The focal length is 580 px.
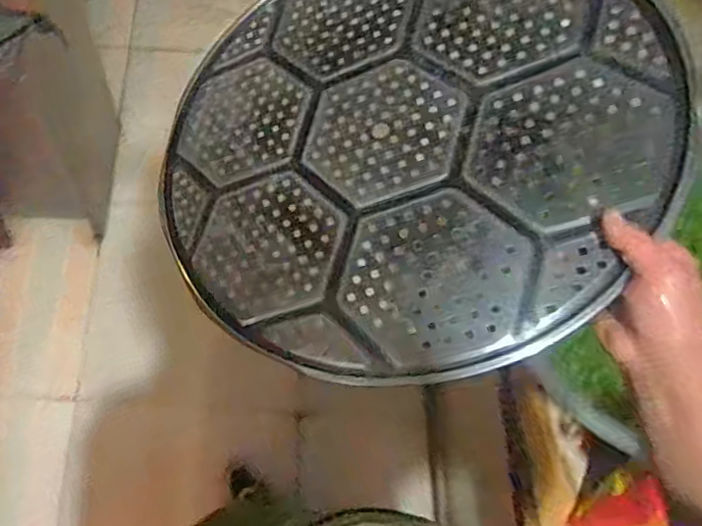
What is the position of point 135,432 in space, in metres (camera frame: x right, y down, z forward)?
(-0.679, 0.534, 1.717)

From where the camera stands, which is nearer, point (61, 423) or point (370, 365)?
point (370, 365)

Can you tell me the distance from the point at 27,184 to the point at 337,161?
1201mm

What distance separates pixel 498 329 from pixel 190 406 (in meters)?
1.516

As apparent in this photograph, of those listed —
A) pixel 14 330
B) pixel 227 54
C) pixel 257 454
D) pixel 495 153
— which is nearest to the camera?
pixel 495 153

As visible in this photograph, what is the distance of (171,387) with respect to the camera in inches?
71.38

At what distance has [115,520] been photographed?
1.595 meters

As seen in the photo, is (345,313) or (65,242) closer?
(345,313)

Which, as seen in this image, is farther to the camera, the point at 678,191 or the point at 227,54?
the point at 227,54

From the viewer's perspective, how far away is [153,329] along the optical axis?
5.883ft

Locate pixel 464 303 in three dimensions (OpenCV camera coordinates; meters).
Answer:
(0.098, 0.037, 0.561)

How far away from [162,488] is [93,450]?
0.851 feet

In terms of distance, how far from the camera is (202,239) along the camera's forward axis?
0.650m

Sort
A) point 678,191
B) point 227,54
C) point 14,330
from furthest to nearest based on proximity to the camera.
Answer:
point 14,330
point 227,54
point 678,191

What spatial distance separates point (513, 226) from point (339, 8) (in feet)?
1.156

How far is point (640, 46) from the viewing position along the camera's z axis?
1.959 feet

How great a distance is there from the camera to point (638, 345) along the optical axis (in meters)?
0.528

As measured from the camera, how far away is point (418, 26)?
676 mm

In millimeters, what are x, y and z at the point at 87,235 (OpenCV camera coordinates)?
(-797, -84, 1628)

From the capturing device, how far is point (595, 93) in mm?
596

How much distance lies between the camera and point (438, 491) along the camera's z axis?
1.556 metres

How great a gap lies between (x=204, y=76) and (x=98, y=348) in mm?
1207

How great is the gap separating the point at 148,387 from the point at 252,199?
1.326m
